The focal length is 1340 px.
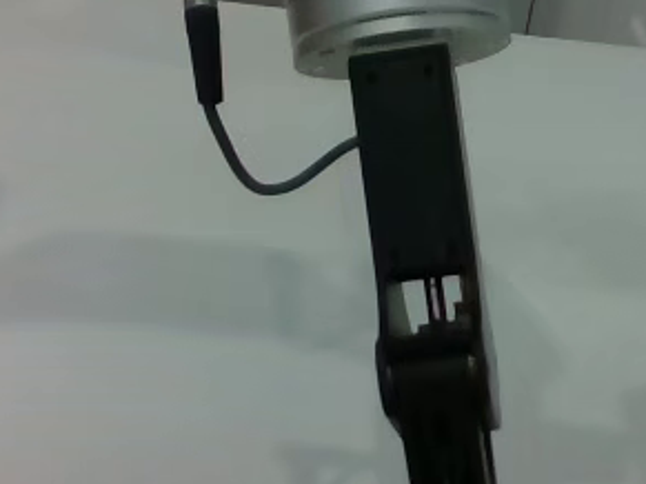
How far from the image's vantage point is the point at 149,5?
0.765m

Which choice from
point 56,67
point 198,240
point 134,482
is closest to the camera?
point 134,482

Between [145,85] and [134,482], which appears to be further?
[145,85]

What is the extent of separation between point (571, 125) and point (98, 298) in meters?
0.304

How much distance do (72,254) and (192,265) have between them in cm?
4.7

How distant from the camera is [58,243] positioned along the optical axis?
0.554 m

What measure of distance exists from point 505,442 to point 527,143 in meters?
0.245

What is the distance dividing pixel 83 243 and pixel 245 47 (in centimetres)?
21.6

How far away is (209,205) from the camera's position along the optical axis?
595mm

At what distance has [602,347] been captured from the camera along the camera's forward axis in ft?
1.784

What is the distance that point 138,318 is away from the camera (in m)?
0.518

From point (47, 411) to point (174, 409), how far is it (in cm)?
4.2

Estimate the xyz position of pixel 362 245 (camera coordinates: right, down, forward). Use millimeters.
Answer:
(17, 1, 584)

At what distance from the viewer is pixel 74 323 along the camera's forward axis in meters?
0.511

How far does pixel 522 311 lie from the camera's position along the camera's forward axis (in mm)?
558

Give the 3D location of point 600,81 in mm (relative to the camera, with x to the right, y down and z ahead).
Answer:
(162, -94, 777)

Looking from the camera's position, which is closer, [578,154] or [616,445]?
[616,445]

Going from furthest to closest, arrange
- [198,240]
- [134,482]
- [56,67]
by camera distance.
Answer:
[56,67] → [198,240] → [134,482]

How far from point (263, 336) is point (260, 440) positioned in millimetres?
61

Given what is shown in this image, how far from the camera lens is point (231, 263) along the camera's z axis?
0.558 metres

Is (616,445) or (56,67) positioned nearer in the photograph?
(616,445)

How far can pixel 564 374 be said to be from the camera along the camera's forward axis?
0.525 m

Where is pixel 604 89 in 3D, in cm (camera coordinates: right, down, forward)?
(16.2, -8.8, 76.5)
